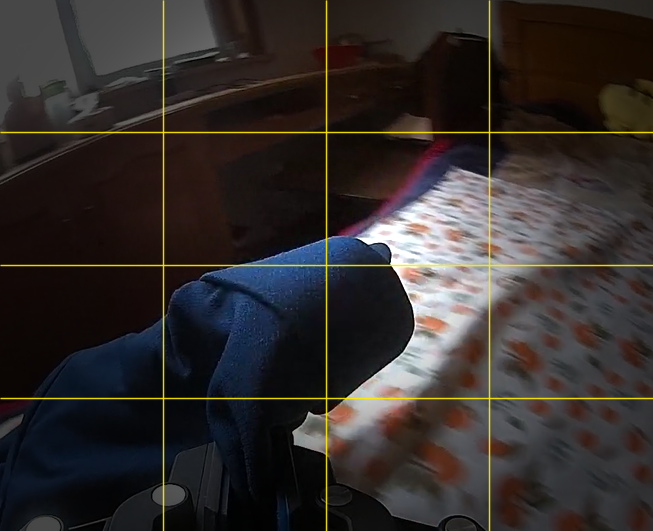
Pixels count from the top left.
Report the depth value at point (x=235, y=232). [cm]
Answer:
120.5 cm
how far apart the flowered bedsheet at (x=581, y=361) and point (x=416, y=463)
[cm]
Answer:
23.3 cm
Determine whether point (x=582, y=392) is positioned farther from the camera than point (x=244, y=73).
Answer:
no
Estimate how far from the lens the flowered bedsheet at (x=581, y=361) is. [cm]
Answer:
37.9 cm
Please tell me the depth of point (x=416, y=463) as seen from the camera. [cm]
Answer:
30.3 cm
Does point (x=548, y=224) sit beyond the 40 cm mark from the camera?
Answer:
yes
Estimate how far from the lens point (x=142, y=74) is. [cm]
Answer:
123.1 cm
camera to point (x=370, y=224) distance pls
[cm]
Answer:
76.7 cm
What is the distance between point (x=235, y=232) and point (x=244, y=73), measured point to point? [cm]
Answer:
77.2 cm
